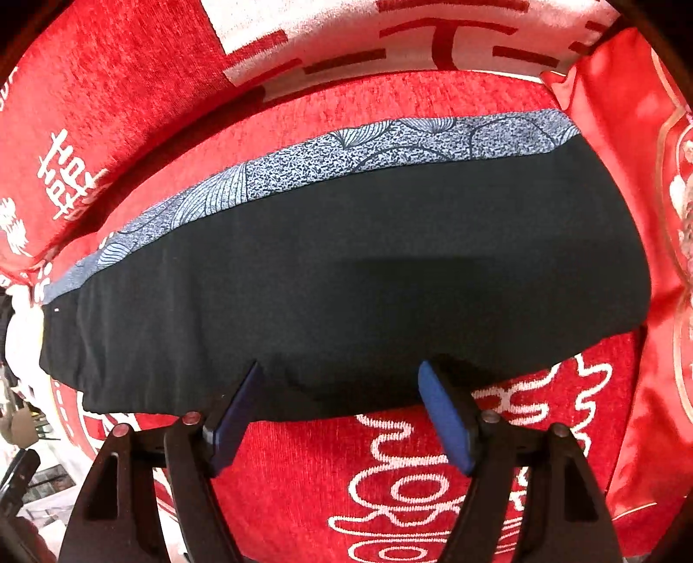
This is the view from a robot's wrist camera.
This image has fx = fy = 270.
**how far is the blue patterned strip at (303, 160) from the spot at (283, 362) in real life
Reply in plain English.**
Approximately 4.3 in.

**What's the distance from my viewpoint to the blue patterned strip at (303, 160)? Reply in plain English.**
5.3 in from the camera.

**What depth would a depth sensor at the camera report for the spot at (283, 362)? Reply in plain English.**
5.2 in, roughly.

**Estimate the true distance between the spot at (509, 103) and the spot at (321, 490). Reply in plain English.**
They're about 12.0 in apart.

**Along the viewing direction, how far away is the spot at (456, 134)? Reply in plain English.**
It's roughly 4.6 in from the lens.

